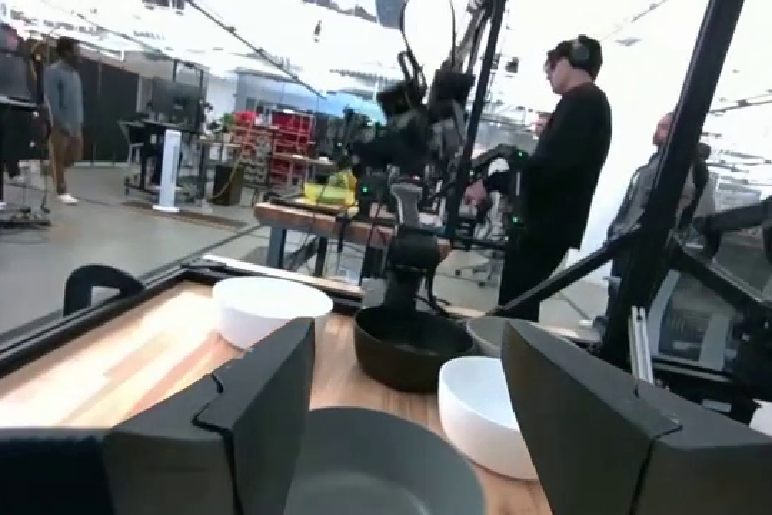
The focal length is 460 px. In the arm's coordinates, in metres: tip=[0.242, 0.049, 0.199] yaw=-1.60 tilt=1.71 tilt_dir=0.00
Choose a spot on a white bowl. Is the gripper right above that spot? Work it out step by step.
White bowl: pixel (481, 431)
Going straight down, the gripper lands: below the image
Error right in the image: about 0.120 m
Error up in the image: about 0.277 m
Image right, in the arm's axes = (cos(yaw), sin(yaw)) = (cos(-1.60), sin(-1.60)) = (-0.029, -1.000)
Image up, in the arm's axes = (-sin(yaw), cos(yaw)) = (1.000, -0.029)
Move = error right * image right + error up * image up = 0.120 * (-0.029, -1.000) + 0.277 * (1.000, -0.029) = (0.274, -0.128) m
Goal = tip + move = (0.242, 0.049) + (0.274, -0.128) = (0.516, -0.079) m
Distance to move = sqrt(0.274^2 + (-0.128)^2) = 0.302 m
Lined up (within 0.02 m)? 0.302 >= 0.02, so no
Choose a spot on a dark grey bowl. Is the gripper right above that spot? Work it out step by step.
Dark grey bowl: pixel (379, 467)
Going straight down, the gripper lands: below the image
Error right in the image: about 0.032 m
Error up in the image: about 0.249 m
Image right, in the arm's axes = (cos(yaw), sin(yaw)) = (cos(-1.60), sin(-1.60)) = (-0.029, -1.000)
Image up, in the arm's axes = (-sin(yaw), cos(yaw)) = (1.000, -0.029)
Move = error right * image right + error up * image up = 0.032 * (-0.029, -1.000) + 0.249 * (1.000, -0.029) = (0.248, -0.039) m
Goal = tip + move = (0.242, 0.049) + (0.248, -0.039) = (0.490, 0.010) m
Distance to move = sqrt(0.248^2 + (-0.039)^2) = 0.251 m
Lined up (within 0.02 m)? 0.251 >= 0.02, so no
